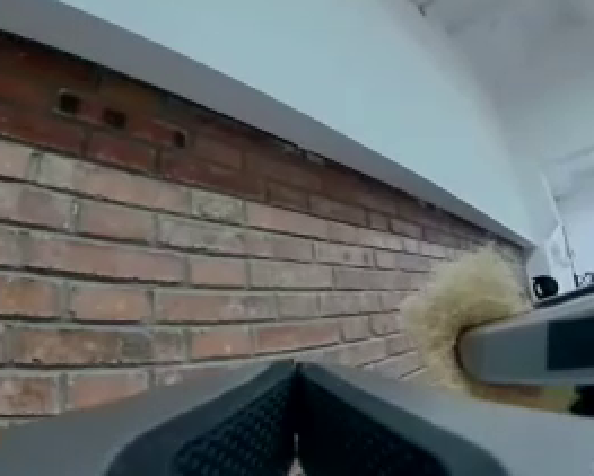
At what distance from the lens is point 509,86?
9.357ft

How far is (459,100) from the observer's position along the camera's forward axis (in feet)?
5.824

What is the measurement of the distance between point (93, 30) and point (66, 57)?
0.116 meters

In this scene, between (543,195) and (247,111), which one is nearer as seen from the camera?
(247,111)

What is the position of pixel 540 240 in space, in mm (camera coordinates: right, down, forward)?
(2190, 66, 2716)

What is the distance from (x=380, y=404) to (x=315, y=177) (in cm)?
78.7

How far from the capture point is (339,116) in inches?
28.73

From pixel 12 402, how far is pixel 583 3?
396.0cm

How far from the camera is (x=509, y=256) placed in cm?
226.6

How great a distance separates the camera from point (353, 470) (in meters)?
0.081

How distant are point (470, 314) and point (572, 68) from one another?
3777 mm

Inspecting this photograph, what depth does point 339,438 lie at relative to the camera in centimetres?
8.6

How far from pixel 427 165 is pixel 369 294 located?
47.5 cm

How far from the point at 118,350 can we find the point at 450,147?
135.6cm

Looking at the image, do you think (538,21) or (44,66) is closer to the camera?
(44,66)

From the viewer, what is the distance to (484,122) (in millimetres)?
2194

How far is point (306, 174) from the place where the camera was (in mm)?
819

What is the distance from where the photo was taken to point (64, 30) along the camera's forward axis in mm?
369

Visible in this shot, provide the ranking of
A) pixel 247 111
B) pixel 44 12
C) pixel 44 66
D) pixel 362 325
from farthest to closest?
pixel 362 325 → pixel 247 111 → pixel 44 66 → pixel 44 12

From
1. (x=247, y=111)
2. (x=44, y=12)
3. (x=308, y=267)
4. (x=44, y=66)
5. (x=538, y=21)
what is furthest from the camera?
(x=538, y=21)

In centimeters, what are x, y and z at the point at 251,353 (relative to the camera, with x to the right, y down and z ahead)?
(-7.9, 20.4, 59.2)

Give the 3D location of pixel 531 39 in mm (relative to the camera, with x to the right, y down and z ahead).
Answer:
(2206, -1787, 2479)

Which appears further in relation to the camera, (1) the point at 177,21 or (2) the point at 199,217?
(2) the point at 199,217
